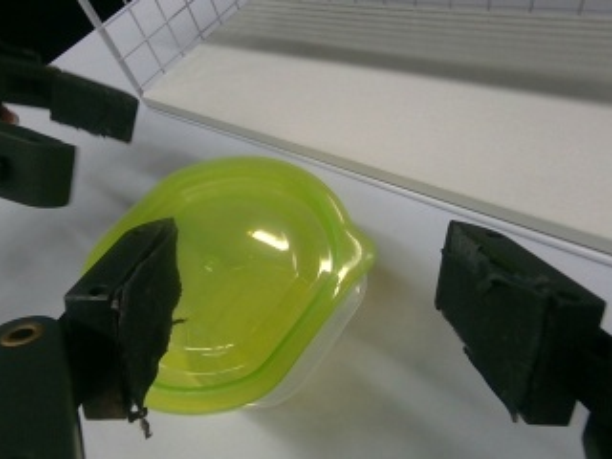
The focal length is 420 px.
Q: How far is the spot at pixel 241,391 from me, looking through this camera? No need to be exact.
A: 5 inches
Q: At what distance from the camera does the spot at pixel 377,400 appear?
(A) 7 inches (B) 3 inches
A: (A) 7 inches
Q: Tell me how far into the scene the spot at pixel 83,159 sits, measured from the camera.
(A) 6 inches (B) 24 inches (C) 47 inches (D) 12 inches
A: (D) 12 inches
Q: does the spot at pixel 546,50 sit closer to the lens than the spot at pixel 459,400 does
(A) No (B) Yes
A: (A) No
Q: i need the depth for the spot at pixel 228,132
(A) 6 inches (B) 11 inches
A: (B) 11 inches
